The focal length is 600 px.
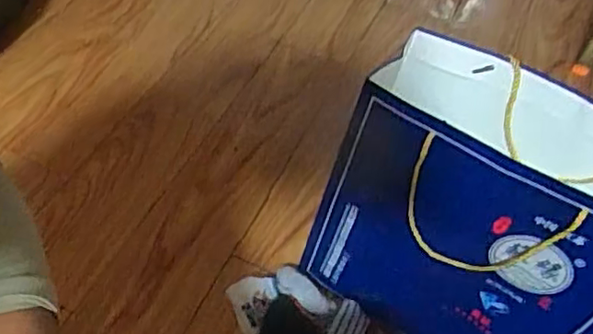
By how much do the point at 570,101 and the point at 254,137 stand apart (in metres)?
0.54

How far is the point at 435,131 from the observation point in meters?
0.63

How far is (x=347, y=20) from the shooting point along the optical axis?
4.375 ft

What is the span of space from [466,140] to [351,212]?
7.59 inches

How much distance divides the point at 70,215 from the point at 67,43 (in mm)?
447

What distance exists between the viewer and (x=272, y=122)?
1120 mm

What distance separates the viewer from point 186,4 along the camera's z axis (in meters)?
1.34

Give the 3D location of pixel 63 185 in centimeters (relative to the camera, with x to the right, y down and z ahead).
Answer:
(-36.8, 2.8, 90.5)

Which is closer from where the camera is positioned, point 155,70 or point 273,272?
point 273,272

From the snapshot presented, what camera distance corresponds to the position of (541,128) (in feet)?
2.34

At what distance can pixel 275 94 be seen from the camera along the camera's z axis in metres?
1.15

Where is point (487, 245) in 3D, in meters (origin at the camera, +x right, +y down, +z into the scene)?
(0.193, 0.083, 0.673)

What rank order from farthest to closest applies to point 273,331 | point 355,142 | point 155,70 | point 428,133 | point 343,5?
point 343,5 > point 155,70 > point 273,331 > point 355,142 > point 428,133

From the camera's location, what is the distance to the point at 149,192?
0.94 m

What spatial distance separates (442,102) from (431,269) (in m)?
0.19

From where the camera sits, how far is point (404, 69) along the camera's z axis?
2.421ft

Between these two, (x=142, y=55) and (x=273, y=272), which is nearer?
(x=273, y=272)

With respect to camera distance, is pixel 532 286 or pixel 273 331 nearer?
pixel 532 286

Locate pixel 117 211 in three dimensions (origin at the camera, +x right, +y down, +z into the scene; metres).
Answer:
(-0.279, 0.068, 0.901)

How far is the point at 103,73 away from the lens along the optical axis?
3.758ft

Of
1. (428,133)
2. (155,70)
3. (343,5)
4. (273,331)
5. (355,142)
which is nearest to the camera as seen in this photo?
(428,133)

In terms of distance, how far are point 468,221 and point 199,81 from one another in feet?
2.12

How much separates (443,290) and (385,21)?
2.473 ft
